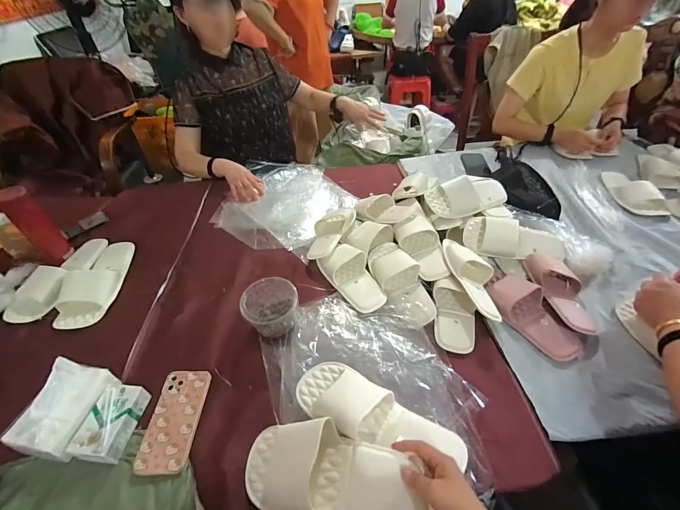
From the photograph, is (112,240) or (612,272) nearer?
(612,272)

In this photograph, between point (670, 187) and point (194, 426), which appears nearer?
point (194, 426)

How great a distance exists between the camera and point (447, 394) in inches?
21.03

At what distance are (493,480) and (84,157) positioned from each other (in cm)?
196.3

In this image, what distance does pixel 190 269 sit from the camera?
2.541 ft

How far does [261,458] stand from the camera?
48.0 cm

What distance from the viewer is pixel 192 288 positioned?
0.735m

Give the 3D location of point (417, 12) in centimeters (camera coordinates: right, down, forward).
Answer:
(47.1, -147.9, 189.3)

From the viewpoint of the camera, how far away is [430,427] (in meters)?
0.492

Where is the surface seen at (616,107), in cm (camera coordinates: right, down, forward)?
(94.7, -50.6, 106.1)

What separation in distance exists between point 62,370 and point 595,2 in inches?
61.63

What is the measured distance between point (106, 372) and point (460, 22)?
100.16 inches

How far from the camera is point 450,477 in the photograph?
376 millimetres

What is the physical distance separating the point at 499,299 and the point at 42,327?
969 mm

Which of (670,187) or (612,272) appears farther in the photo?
(670,187)

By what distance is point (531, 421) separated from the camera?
19.90 inches

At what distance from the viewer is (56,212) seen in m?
1.142

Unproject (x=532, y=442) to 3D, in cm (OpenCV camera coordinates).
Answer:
(29.7, 29.0, 48.0)

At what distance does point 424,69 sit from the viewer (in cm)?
206.5

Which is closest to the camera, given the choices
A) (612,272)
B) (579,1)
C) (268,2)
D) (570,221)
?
(612,272)

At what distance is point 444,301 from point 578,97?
0.925 meters

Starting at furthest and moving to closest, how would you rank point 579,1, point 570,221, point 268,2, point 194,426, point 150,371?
1. point 268,2
2. point 579,1
3. point 570,221
4. point 150,371
5. point 194,426

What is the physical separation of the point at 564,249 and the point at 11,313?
1.246 meters
